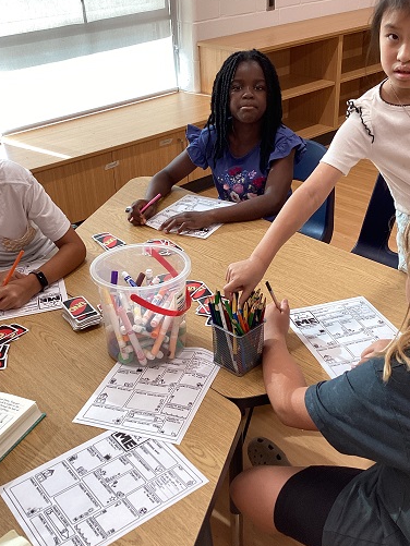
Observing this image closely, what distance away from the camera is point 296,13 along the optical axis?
14.5 feet

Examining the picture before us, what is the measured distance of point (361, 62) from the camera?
500 cm

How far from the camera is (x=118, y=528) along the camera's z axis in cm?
87

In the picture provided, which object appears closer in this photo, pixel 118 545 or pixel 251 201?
pixel 118 545

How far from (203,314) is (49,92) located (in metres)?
2.56

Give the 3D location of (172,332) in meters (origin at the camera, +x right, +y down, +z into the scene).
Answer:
(-0.07, 0.12, 1.17)

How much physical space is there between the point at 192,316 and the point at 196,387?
0.83ft

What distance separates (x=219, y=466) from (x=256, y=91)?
61.4 inches

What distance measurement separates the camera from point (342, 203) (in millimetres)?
3710

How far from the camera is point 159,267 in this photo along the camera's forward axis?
4.32 feet

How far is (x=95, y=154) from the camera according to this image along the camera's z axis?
9.89 feet

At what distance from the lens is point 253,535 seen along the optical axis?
159 cm

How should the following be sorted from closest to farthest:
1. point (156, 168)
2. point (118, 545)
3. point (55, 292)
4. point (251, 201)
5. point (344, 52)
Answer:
1. point (118, 545)
2. point (55, 292)
3. point (251, 201)
4. point (156, 168)
5. point (344, 52)

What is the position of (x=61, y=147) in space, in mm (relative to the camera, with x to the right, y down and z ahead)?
(-774, -677, 3088)

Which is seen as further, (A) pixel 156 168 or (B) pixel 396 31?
(A) pixel 156 168

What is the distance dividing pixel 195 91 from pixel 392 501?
3.45 m

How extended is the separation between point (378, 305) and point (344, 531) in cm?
52

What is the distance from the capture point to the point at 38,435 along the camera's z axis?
104cm

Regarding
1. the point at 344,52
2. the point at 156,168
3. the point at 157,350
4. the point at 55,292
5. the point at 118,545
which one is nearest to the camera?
the point at 118,545

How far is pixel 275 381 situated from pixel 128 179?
7.70ft

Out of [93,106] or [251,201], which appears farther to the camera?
[93,106]

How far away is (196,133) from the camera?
230 centimetres

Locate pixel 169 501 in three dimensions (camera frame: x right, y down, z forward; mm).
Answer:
(-56, 363, 901)
